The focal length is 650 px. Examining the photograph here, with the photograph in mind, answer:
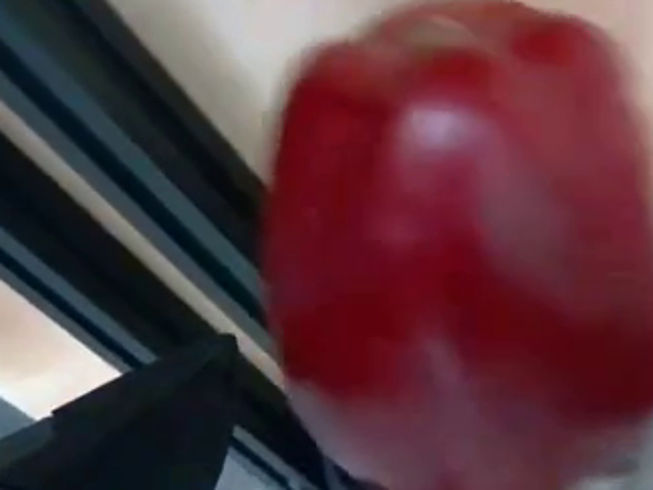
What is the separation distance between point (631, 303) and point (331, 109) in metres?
0.053

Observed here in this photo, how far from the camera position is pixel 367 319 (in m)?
0.090

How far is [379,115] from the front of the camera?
83mm

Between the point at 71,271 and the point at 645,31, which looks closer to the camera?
the point at 645,31

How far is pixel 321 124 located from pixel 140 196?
0.227 feet

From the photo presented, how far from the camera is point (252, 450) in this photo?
0.651 ft

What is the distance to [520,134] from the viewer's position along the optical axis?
3.22 inches

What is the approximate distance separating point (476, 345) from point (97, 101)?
0.301ft

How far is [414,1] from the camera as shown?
0.389 ft

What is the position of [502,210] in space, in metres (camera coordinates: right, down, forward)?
(0.023, -0.004, 0.082)

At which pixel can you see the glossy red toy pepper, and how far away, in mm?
(462, 249), 82 mm

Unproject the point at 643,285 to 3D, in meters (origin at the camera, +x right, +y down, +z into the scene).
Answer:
(0.049, 0.006, 0.095)

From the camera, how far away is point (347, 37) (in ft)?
0.418

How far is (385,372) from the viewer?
0.297ft

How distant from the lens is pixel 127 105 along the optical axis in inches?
5.61

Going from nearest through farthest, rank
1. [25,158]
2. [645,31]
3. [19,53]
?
[645,31]
[19,53]
[25,158]

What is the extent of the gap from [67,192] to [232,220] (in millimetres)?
40

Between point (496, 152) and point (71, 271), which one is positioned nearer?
point (496, 152)
